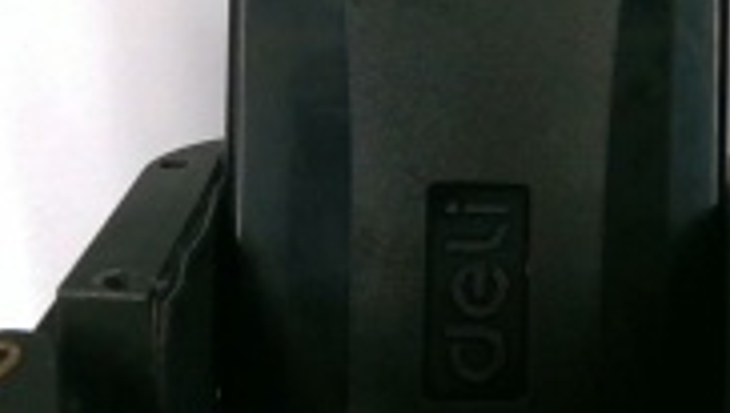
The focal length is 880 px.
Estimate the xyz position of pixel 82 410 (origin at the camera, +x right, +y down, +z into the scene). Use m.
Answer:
(-0.021, 0.015, 0.064)

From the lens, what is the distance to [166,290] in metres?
0.07

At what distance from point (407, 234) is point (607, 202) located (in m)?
0.02

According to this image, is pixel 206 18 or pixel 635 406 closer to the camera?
pixel 635 406

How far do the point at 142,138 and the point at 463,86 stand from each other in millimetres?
88

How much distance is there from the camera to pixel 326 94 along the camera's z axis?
0.07 m

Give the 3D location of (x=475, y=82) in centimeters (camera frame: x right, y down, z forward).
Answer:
(0.9, -1.1, 7.4)

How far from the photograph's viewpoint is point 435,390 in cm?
7.5

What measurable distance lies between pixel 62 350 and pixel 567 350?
0.134 feet

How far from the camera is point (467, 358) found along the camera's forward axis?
2.96 inches

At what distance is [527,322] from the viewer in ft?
0.25

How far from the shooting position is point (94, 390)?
0.210ft

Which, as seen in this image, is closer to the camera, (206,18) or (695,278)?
(695,278)

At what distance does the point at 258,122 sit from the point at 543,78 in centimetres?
2.5

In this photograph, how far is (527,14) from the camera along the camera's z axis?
7.4 cm

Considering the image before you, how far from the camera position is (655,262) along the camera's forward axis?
76 mm

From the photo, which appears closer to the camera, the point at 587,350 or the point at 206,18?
the point at 587,350

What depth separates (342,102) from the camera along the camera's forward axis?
0.07 metres

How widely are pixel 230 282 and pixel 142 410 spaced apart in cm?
1.6

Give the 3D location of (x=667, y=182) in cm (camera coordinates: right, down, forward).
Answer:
(2.6, -0.2, 7.6)
